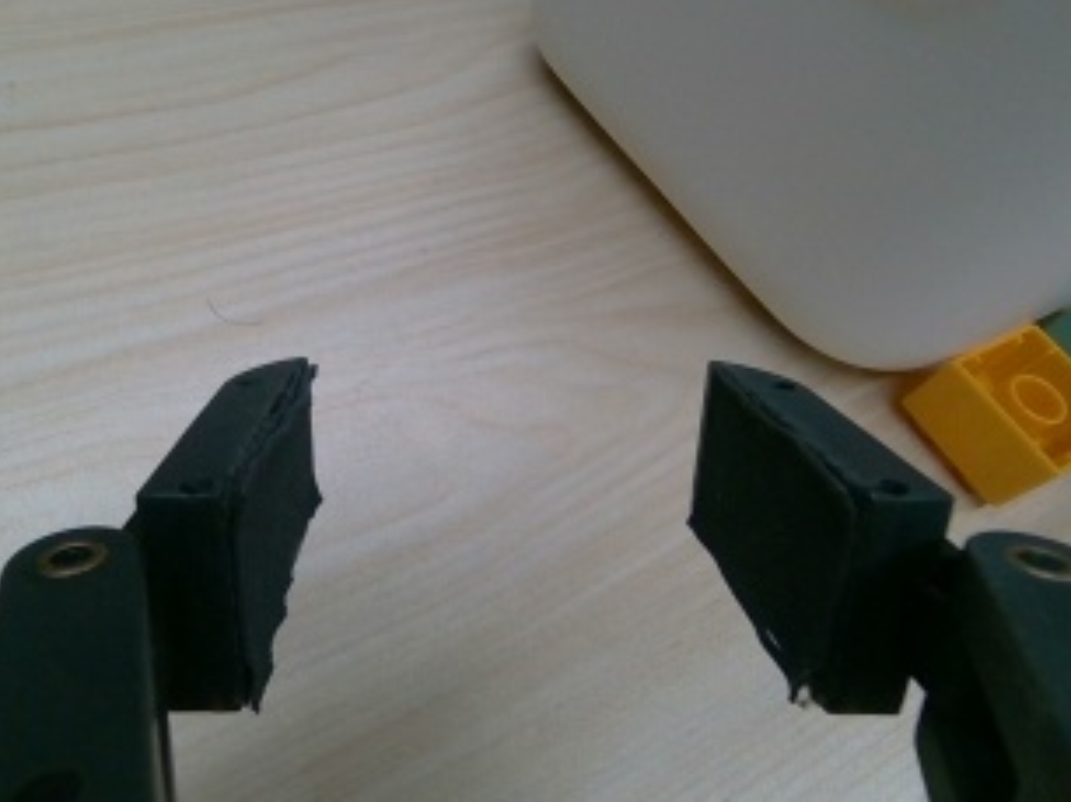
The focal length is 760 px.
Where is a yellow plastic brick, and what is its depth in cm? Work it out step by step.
Position in the image: (1013, 411)
Edges: (970, 356), (1064, 469)
Size in pixels = sqrt((1064 - 970)^2 + (469 - 356)^2) = 147 px
True size ≈ 3.1 cm
Depth = focal length * true size / size in pixels = 760 * 3.1 / 147 = 16.0 cm
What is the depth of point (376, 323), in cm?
18.3
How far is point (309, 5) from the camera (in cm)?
24.9
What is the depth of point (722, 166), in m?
0.19
